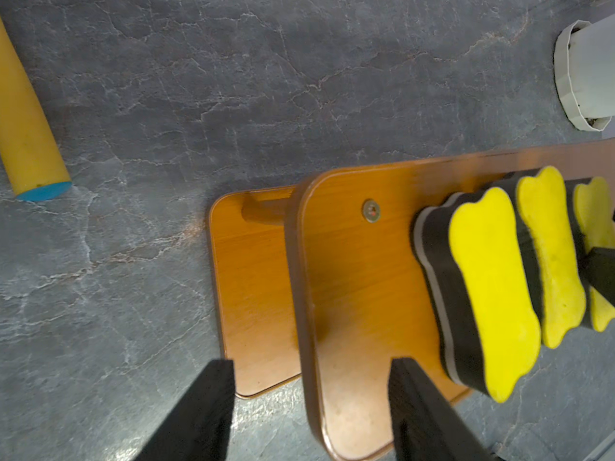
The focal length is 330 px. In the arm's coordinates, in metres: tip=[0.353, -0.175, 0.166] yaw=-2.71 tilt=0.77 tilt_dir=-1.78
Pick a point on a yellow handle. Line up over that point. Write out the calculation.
Yellow handle: at (37, 172)
Where the gripper would land: (197, 295)
Gap right in the picture ≈ -0.088 m
Gap up in the picture ≈ 0.068 m
Picture right, in the arm's axes = (cos(yaw), sin(yaw)) = (cos(-2.71), sin(-2.71)) = (-0.908, -0.418)
Picture up, in the arm's axes = (-sin(yaw), cos(yaw)) = (0.418, -0.908)
Move = gap right × picture right + gap up × picture up = -0.088 × (-0.908, -0.418) + 0.068 × (0.418, -0.908) = (0.108, -0.025) m
New position = tip + move = (0.353, -0.175) + (0.108, -0.025) = (0.461, -0.200) m
Length of the move = √(0.108² + (-0.025)²) = 0.111 m
Lined up already (within 0.02 m)? 0.111 ≥ 0.02, so no
